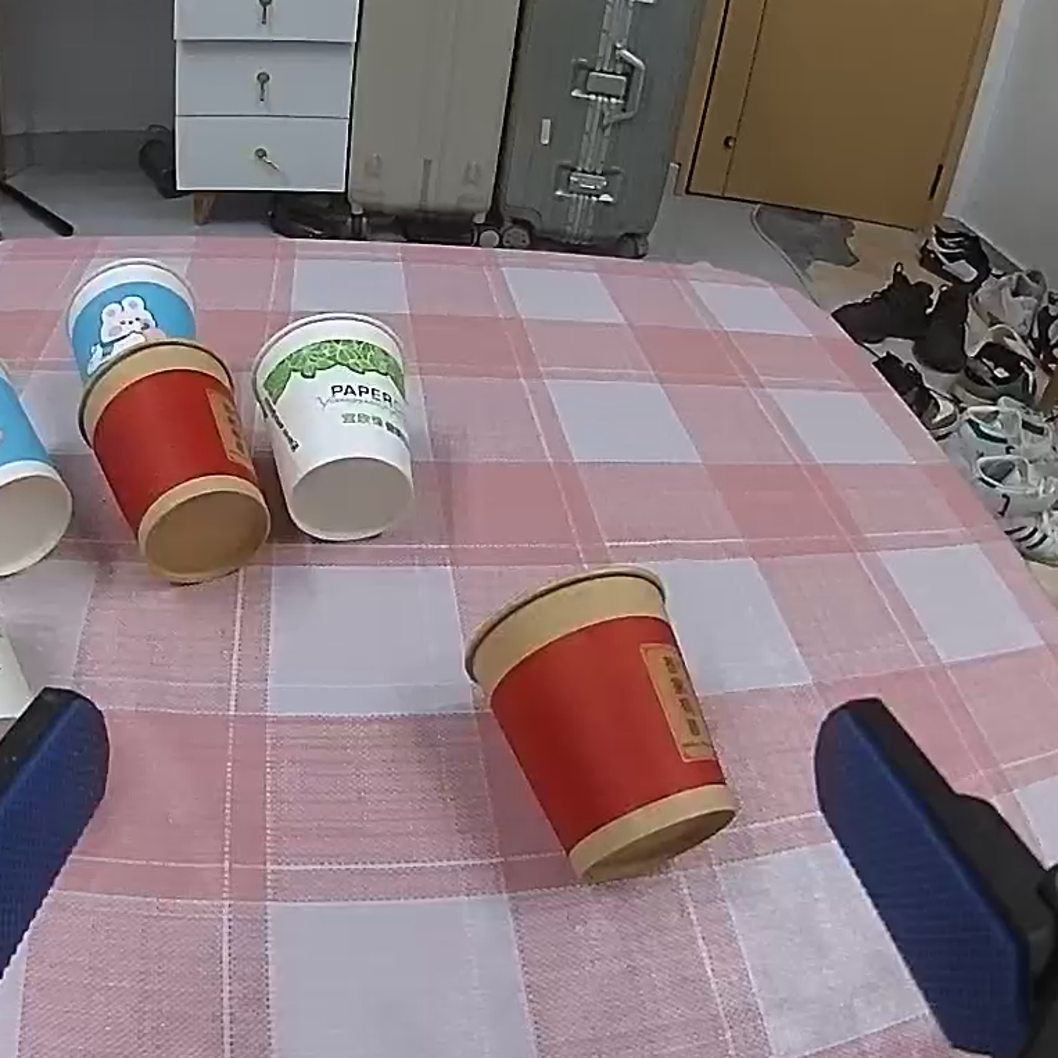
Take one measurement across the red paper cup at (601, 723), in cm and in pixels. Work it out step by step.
Actual span: about 6.2 cm
Endpoints: (517, 766), (690, 679)
Span in the image = sqrt((690 - 517)^2 + (766 - 679)^2) = 194 px
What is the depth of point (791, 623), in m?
0.366
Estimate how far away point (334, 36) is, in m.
1.491
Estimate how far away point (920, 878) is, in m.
0.079
